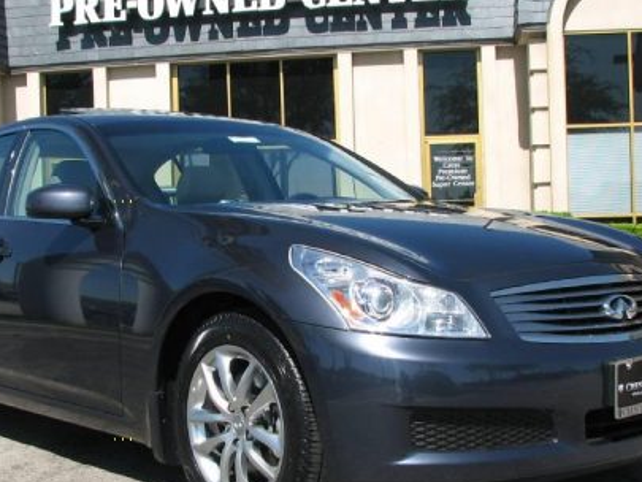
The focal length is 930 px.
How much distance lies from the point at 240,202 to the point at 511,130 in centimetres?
1355

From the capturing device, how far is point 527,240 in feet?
11.8

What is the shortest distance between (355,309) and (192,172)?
150 centimetres

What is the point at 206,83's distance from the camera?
17493 mm

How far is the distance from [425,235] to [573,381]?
0.76 meters

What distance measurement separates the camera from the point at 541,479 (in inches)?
121

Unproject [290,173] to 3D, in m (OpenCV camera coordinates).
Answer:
(-0.15, -0.33, 4.63)

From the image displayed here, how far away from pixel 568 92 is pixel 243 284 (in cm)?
1408

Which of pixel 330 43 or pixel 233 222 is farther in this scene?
pixel 330 43

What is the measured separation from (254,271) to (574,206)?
45.4 feet

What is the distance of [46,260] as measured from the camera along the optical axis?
13.7 feet

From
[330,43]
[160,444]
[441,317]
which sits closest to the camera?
[441,317]

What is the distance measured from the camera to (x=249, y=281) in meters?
3.28

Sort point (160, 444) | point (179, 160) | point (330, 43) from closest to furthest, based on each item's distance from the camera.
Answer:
point (160, 444) < point (179, 160) < point (330, 43)

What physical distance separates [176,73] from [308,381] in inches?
595

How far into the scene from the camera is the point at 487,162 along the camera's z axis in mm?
16892

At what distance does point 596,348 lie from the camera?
10.5 feet

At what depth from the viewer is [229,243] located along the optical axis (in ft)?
11.3

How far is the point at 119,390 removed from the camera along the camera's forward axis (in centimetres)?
377

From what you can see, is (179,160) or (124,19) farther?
(124,19)

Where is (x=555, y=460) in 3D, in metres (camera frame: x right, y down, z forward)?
(0.77, 0.72, 3.05)

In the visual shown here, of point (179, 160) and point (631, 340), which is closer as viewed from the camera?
point (631, 340)

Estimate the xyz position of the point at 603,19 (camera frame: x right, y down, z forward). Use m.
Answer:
(4.84, -3.79, 16.22)
